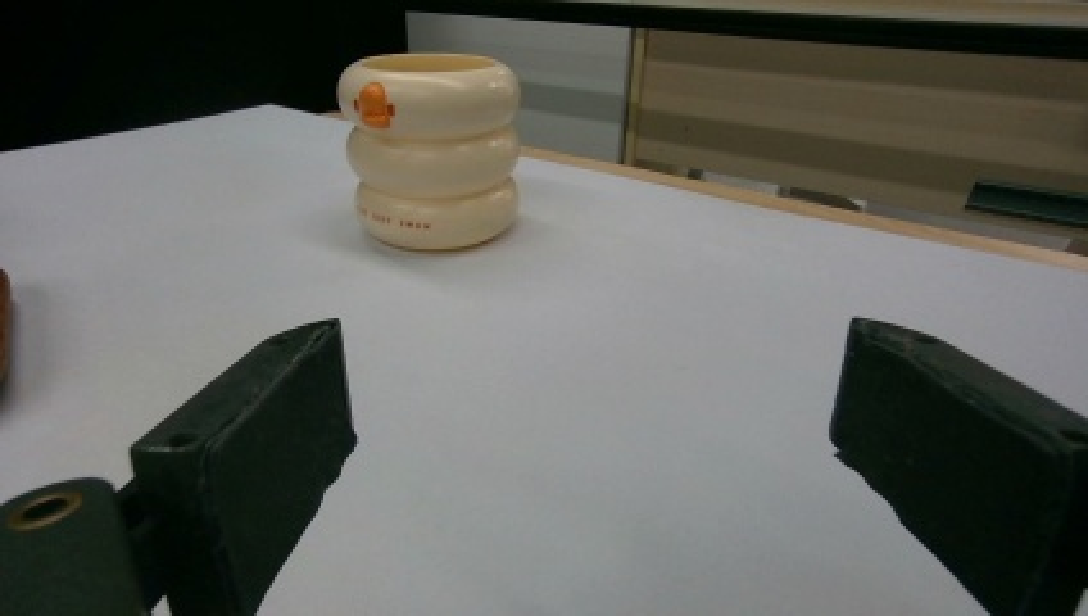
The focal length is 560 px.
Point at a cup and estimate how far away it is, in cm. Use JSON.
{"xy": [432, 152], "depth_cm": 29.6}
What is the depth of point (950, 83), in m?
1.130
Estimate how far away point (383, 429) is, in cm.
20.4
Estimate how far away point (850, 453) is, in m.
0.093
